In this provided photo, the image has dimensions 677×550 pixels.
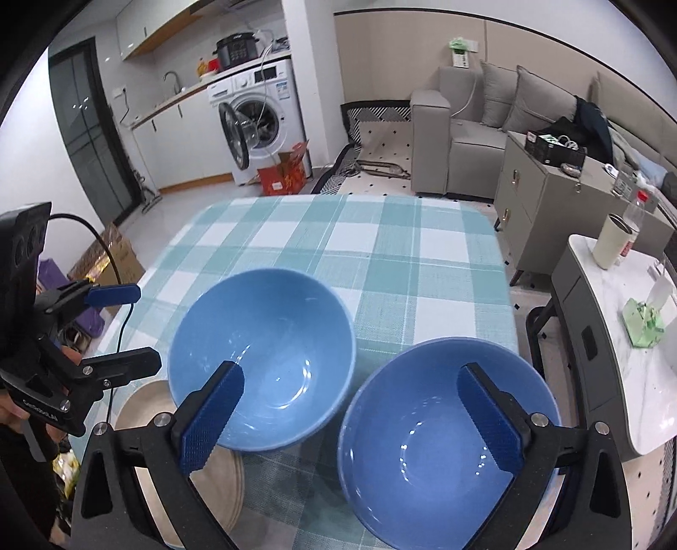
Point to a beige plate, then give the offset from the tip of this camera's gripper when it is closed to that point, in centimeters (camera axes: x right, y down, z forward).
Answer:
(144, 406), offset (-26.2, 10.7, 9.7)

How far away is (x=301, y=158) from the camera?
57.46 inches

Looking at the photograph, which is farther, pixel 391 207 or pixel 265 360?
pixel 391 207

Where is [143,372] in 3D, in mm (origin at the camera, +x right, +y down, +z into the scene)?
(-124, 48, 113)

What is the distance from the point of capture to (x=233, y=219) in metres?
0.526

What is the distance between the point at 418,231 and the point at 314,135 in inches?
53.04

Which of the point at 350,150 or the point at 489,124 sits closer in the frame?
the point at 489,124

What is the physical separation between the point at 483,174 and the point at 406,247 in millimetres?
1053

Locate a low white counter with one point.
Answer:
(614, 339)

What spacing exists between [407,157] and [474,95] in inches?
28.26

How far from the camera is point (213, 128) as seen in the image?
4.768 ft

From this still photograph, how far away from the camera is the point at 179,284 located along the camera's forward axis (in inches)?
16.06

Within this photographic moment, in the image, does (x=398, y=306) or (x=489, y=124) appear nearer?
(x=398, y=306)

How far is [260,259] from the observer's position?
42.1 centimetres

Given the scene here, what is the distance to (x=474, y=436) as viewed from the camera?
0.192 m

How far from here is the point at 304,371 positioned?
0.854ft

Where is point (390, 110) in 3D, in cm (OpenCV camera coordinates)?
(29.5, -135.4, 156.3)

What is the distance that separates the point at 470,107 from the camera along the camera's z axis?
1.268 m

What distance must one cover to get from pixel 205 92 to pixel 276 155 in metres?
0.805

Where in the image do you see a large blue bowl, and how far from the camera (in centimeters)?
[262,360], 27.1 centimeters
